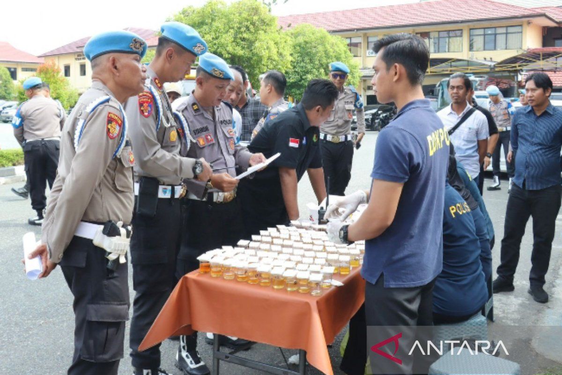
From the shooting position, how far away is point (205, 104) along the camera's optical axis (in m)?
3.68

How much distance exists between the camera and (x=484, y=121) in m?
5.82

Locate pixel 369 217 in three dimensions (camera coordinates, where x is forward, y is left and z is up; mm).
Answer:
(2262, -365, -125)

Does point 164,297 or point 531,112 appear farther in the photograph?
point 531,112

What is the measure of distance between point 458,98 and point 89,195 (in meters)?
4.50

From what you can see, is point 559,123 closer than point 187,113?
No

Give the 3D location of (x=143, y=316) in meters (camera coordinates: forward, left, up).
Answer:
(3.21, 0.80, -0.75)

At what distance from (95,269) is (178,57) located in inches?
56.1

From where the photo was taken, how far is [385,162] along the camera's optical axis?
2193 mm

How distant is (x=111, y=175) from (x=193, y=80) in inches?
388

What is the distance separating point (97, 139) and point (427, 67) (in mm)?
1454

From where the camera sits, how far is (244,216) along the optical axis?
14.2ft

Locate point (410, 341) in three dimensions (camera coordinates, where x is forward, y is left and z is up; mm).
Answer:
(2334, -552, -654)

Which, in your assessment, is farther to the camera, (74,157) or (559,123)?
(559,123)

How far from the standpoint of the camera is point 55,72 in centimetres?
2062

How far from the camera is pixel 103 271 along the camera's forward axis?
8.03 ft

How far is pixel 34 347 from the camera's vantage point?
3.85 meters

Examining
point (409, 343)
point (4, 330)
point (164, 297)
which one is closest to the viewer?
point (409, 343)

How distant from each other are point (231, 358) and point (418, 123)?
1664 mm

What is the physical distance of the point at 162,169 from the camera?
3061mm

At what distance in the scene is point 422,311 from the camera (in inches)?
98.9

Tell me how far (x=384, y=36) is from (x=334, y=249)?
124 cm

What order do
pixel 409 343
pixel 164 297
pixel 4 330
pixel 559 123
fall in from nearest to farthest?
pixel 409 343 → pixel 164 297 → pixel 4 330 → pixel 559 123
